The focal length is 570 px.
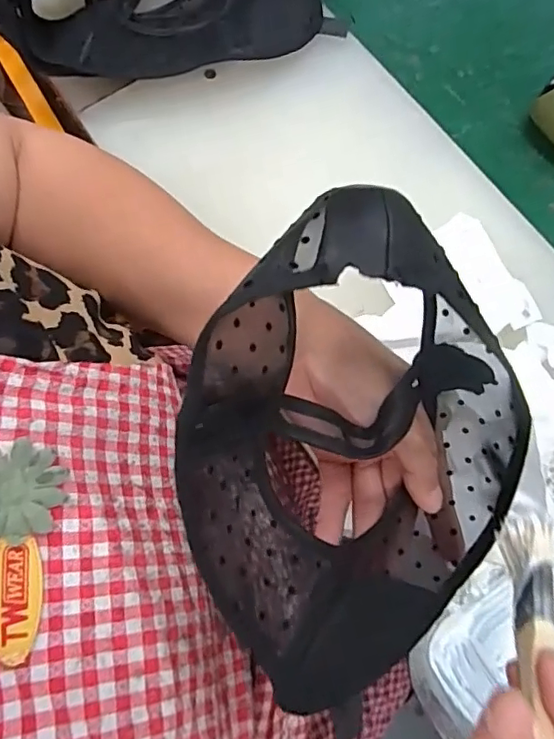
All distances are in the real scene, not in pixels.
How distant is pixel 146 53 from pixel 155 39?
0.070 feet

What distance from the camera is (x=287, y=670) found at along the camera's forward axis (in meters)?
0.255

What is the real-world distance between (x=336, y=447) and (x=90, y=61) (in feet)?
1.269

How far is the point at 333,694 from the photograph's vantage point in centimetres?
31.2

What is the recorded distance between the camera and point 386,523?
1.041ft

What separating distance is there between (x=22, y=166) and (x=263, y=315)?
185mm

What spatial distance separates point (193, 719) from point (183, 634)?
0.100 ft

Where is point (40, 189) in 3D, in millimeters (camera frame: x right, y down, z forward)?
(-132, -103, 308)

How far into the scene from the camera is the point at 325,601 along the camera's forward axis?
0.955 ft

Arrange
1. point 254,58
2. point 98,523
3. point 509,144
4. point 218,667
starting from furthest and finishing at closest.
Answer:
point 509,144 → point 254,58 → point 218,667 → point 98,523

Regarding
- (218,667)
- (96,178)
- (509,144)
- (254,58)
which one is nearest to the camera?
(218,667)

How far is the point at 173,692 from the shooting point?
0.234m

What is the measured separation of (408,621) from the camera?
33.3 centimetres

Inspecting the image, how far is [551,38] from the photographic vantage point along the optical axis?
1.718ft

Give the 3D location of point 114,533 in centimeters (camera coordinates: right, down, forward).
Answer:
(-6.6, 6.4, 23.9)

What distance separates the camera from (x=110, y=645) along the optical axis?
22.7cm

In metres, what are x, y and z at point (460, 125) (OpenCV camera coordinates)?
(0.174, -0.234, 0.510)

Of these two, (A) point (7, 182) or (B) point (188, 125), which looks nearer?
(A) point (7, 182)

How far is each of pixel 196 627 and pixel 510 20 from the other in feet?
1.994

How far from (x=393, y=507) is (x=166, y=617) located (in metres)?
0.135

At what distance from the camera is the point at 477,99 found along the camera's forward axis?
0.520m

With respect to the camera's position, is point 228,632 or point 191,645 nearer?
point 191,645

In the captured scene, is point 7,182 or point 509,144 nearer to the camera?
point 7,182
